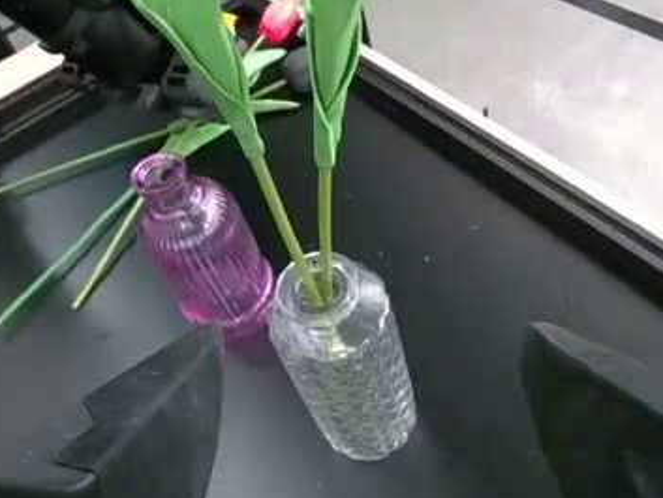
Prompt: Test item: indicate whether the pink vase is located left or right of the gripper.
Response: Left

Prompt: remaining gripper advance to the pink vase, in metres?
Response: Approximately 0.222 m

